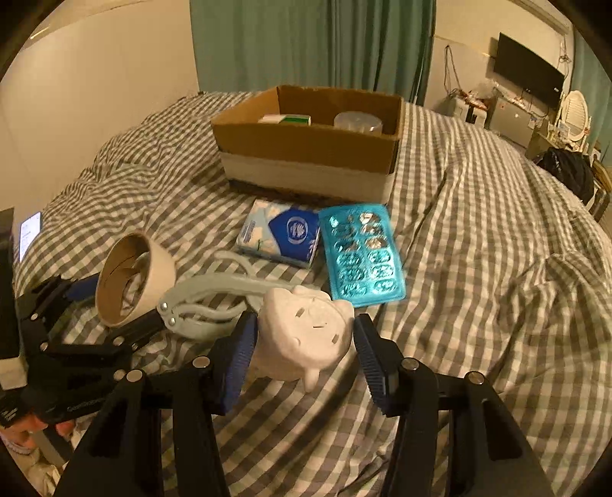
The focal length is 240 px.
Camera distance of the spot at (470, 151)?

34.6 cm

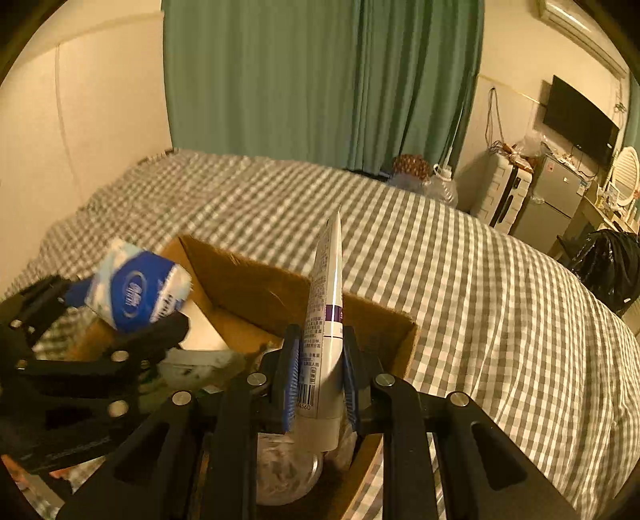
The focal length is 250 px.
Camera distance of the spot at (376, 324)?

16.0 cm

